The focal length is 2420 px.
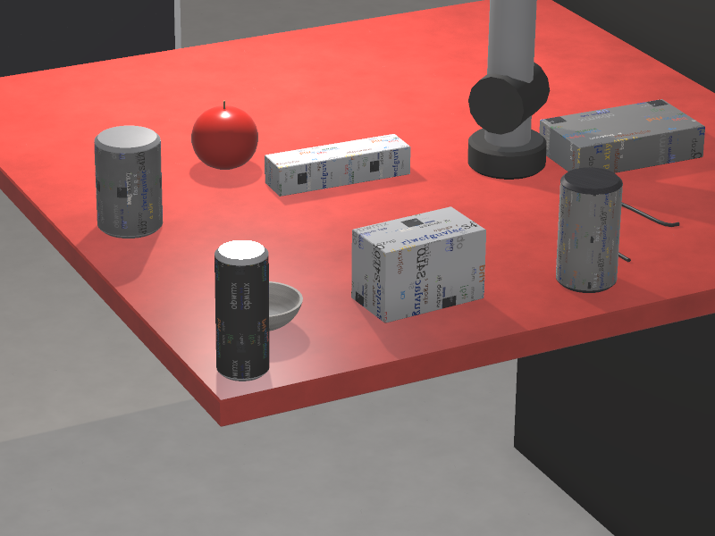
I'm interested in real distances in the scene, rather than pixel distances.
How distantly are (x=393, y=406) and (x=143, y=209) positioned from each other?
1.325 meters

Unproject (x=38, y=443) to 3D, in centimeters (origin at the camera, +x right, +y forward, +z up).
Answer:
(-50.5, 383.1, -27.8)

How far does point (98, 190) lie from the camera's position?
8.859 feet

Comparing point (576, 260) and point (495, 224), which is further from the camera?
point (495, 224)

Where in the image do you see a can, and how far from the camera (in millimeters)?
(242, 310), 2365 millimeters

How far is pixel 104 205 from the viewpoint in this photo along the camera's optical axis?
2.700 metres

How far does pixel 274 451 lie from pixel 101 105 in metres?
0.911

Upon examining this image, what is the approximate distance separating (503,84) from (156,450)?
1211 millimetres

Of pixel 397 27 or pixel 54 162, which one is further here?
pixel 397 27

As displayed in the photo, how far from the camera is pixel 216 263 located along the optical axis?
2360 millimetres

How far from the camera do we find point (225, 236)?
2718mm

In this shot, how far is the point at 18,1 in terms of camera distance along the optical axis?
4701 mm

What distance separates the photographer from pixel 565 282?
2.596 m

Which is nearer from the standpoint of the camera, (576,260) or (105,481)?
(576,260)

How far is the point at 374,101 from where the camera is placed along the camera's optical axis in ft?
10.171

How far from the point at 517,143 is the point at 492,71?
0.094 metres

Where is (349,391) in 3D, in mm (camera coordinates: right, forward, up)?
(-8, 2433, -125)

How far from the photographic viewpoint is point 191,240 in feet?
8.878
